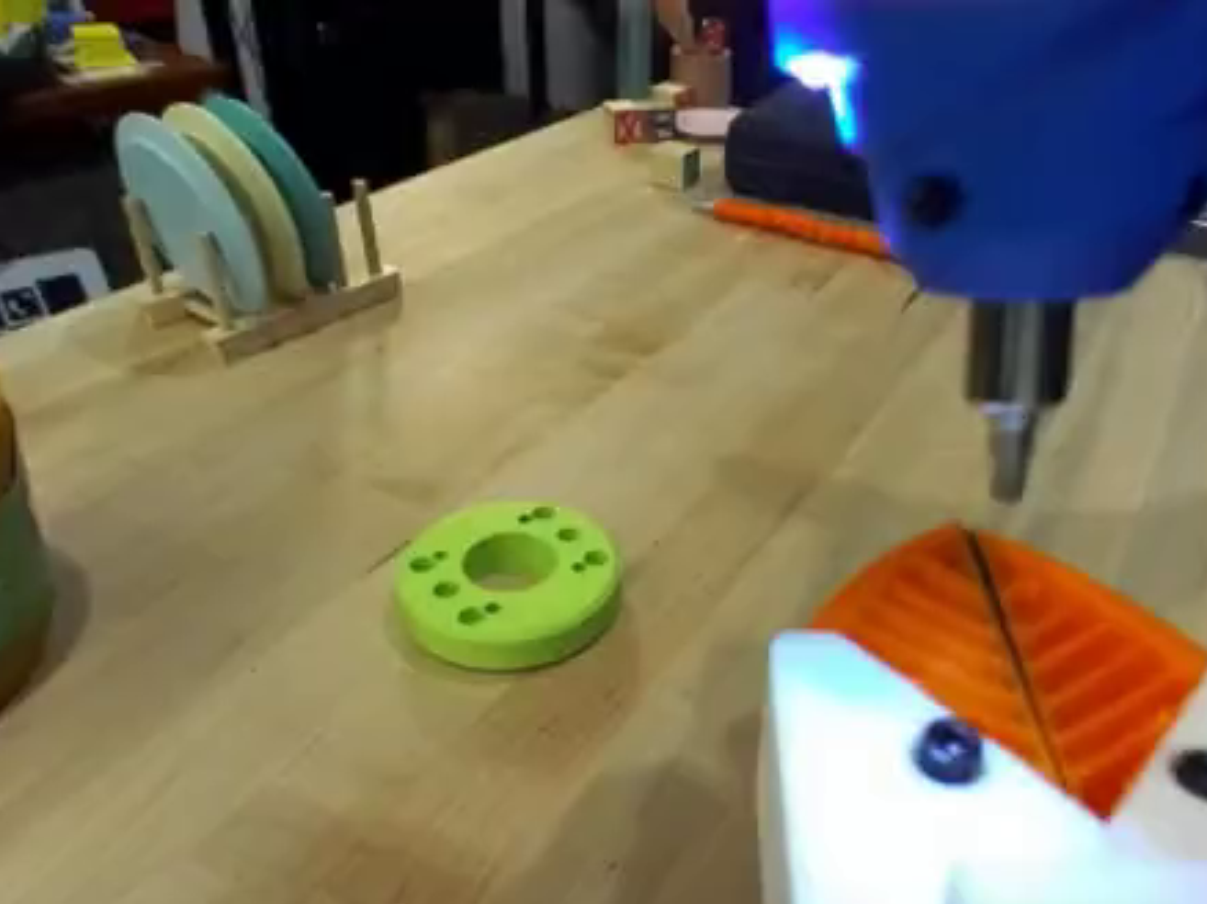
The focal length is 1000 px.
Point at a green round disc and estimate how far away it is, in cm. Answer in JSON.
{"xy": [505, 593], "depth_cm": 39.3}
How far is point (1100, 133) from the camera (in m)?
0.090
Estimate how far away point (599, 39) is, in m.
2.576
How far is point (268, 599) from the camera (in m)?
0.410
